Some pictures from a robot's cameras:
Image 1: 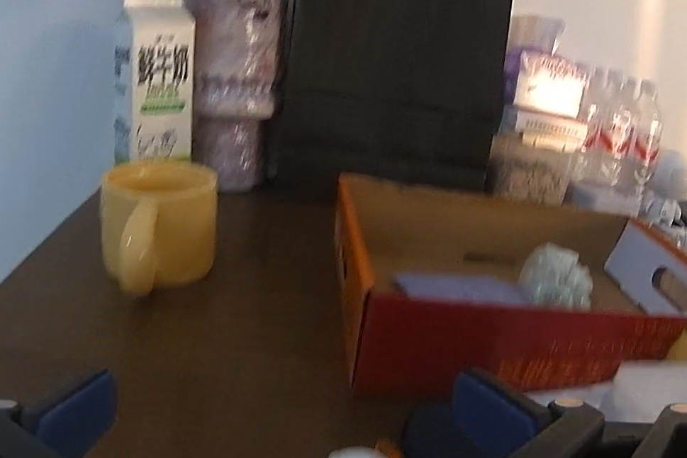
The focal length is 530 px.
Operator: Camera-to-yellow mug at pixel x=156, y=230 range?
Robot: 38.9 centimeters
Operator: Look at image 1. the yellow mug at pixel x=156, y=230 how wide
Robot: 9.3 centimeters
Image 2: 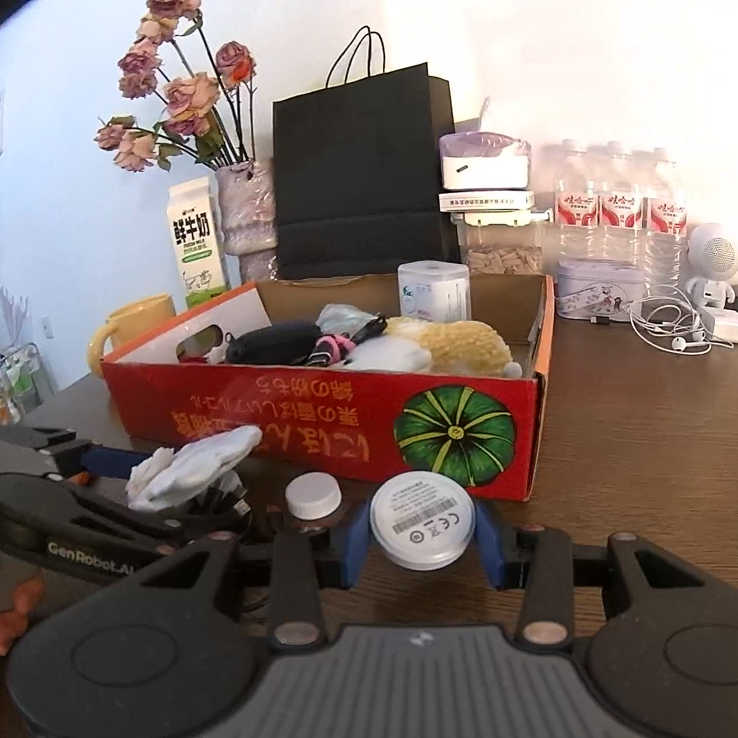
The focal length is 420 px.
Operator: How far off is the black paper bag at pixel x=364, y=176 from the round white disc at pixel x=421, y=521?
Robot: 50.2 centimeters
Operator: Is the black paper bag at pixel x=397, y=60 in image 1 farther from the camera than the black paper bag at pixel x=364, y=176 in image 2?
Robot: yes
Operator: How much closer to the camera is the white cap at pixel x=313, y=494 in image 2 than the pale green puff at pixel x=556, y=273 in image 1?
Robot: 17.1 centimeters
